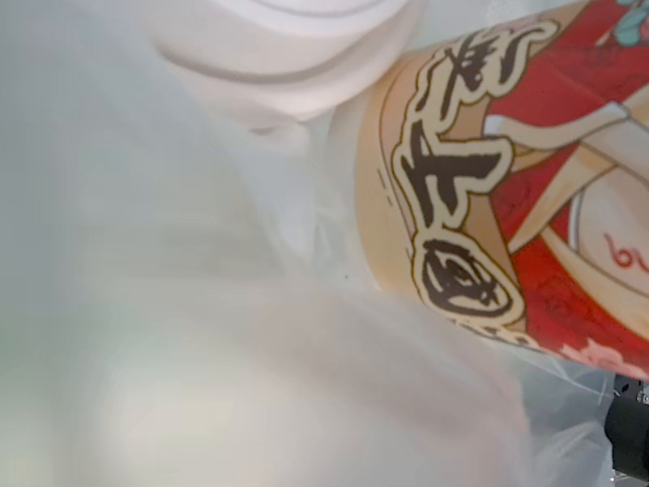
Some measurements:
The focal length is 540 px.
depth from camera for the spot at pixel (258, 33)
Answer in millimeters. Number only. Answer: 92
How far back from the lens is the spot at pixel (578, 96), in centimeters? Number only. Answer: 7.7
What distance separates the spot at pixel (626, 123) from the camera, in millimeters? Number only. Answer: 69
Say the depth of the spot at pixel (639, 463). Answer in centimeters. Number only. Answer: 41.1
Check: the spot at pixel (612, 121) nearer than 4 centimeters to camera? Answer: No.
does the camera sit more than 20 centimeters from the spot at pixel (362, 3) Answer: No.
